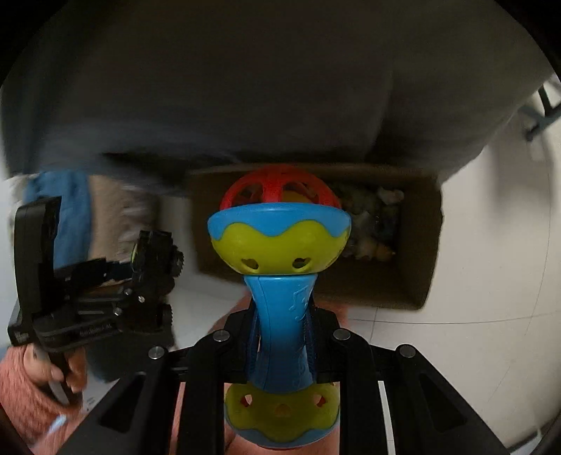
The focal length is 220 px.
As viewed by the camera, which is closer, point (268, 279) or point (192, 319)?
point (268, 279)

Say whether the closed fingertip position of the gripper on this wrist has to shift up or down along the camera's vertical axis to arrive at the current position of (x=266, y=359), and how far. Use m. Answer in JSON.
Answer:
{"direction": "down", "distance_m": 0.020}

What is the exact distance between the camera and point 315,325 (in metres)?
0.08

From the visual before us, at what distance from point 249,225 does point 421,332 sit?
0.77 m

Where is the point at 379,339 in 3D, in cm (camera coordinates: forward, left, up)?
(63.3, -33.0, -33.0)

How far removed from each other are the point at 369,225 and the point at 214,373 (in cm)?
43.8

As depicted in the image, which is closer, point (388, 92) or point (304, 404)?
point (304, 404)

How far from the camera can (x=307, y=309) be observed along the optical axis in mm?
94

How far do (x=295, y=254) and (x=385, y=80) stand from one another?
12.7cm

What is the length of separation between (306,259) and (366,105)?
0.444ft

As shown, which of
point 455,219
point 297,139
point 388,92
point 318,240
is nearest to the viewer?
point 318,240

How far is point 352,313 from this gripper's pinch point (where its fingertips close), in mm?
606

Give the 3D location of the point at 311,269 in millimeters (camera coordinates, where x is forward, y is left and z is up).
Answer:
(84, -11, -10)

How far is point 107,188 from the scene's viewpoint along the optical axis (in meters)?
0.56

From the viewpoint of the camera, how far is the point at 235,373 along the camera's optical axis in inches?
2.41

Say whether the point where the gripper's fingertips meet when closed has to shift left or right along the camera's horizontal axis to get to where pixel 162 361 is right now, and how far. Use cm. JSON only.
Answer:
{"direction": "left", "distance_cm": 4.3}

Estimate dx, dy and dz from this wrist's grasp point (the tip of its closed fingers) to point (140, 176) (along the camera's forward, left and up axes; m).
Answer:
(0.197, 0.267, 0.161)

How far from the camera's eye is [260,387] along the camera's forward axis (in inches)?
3.68

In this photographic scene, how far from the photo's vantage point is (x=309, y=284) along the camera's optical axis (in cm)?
8.8

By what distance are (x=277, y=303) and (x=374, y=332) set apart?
0.69 meters

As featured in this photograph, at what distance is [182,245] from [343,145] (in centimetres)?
79.5

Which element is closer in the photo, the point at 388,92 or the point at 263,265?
the point at 263,265

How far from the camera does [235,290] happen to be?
78.2cm

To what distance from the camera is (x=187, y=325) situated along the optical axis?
91.0 centimetres

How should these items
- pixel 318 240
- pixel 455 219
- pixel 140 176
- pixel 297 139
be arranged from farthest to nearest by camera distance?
1. pixel 455 219
2. pixel 140 176
3. pixel 297 139
4. pixel 318 240

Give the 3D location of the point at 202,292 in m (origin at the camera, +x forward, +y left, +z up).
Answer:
(0.843, 0.338, -0.209)

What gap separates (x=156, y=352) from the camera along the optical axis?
6.3 cm
